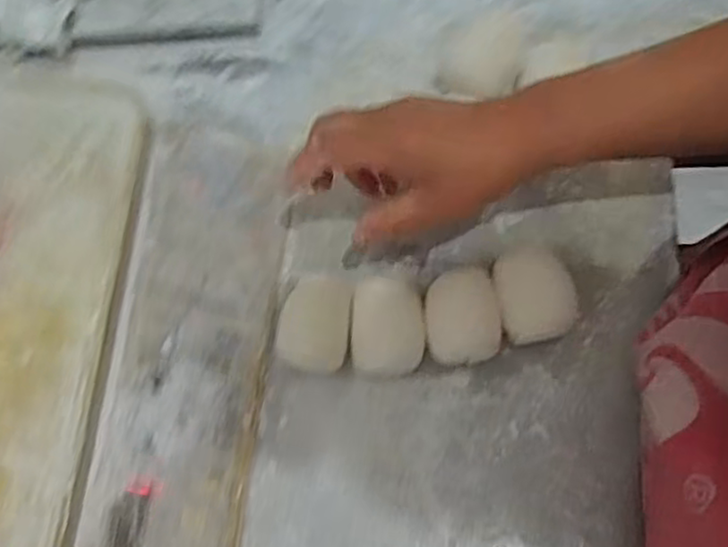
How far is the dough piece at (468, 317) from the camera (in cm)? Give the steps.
Opposite edges: (464, 265), (463, 368)
True span ≈ 7.0 cm
Span in pixels = √((464 - 463)² + (368 - 265)²) = 103 px
Focal length ≈ 700 px
Depth = focal length · true span / span in pixels = 700 · 7.0 / 103 = 47.6 cm
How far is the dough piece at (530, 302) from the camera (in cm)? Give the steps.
Opposite edges: (525, 245), (547, 343)
True span ≈ 6.8 cm
Span in pixels = √((547 - 525)² + (343 - 245)²) = 100 px
Depth = focal length · true span / span in pixels = 700 · 6.8 / 100 = 47.6 cm
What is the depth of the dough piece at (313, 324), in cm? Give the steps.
Opposite edges: (313, 272), (313, 375)
True span ≈ 7.1 cm
Span in pixels = 375 - 272 = 103 px
Depth = focal length · true span / span in pixels = 700 · 7.1 / 103 = 48.3 cm
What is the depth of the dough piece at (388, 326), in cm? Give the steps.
Opposite edges: (387, 273), (387, 379)
True span ≈ 7.2 cm
Span in pixels = 379 - 273 = 106 px
Depth = focal length · true span / span in pixels = 700 · 7.2 / 106 = 47.5 cm
